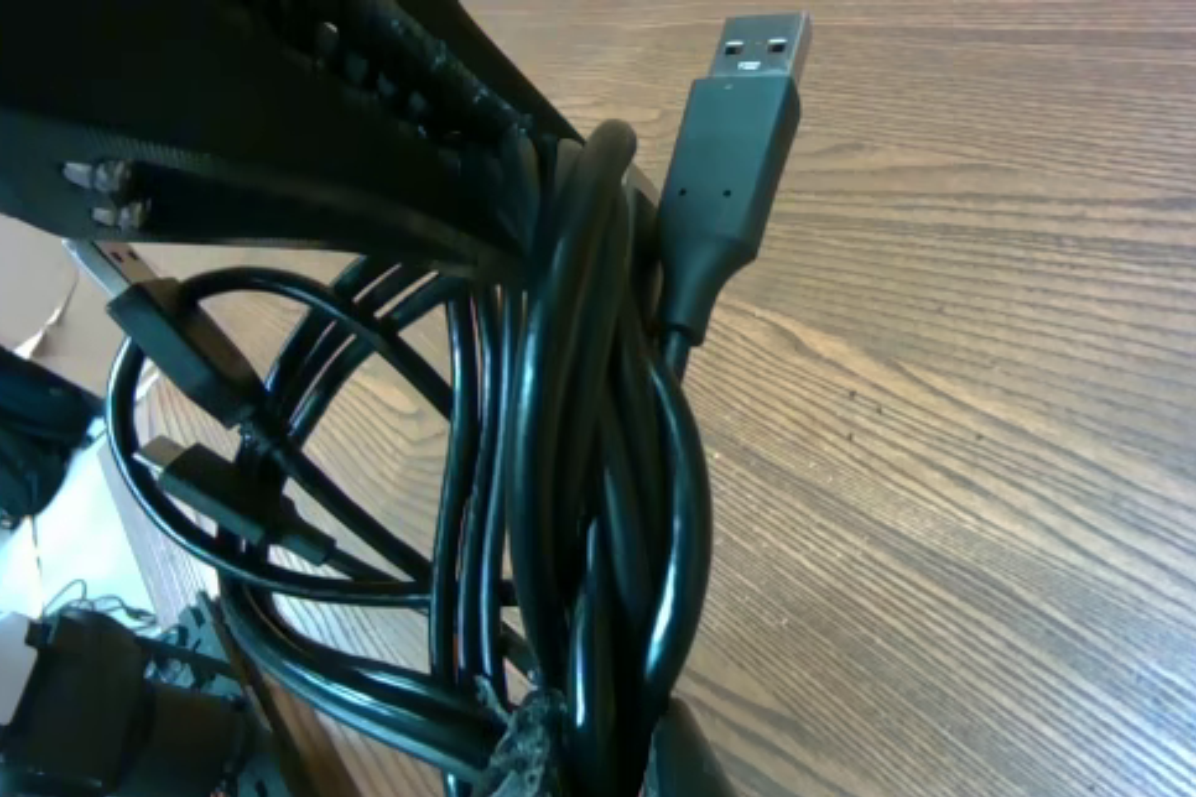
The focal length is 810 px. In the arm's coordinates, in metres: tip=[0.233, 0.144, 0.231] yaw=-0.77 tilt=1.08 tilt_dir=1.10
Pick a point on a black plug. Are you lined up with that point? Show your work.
Black plug: pixel (744, 107)
Going straight down, the gripper lands at: (628, 736)
Offset right in the image ≈ 0.029 m
Offset up in the image ≈ 0.070 m
Image right, in the arm's axes = (cos(yaw), sin(yaw)) = (cos(-0.77), sin(-0.77)) = (0.718, -0.696)
Image up, in the arm's axes = (-sin(yaw), cos(yaw)) = (0.696, 0.718)
Move = offset right · image right + offset up · image up = 0.029 · (0.718, -0.696) + 0.070 · (0.696, 0.718) = (0.070, 0.030) m
New position = tip + move = (0.233, 0.144) + (0.070, 0.030) = (0.303, 0.174) m
Distance to move = √(0.070² + 0.030²) = 0.076 m
Lined up (within 0.02 m)? 0.076 ≥ 0.02, so no
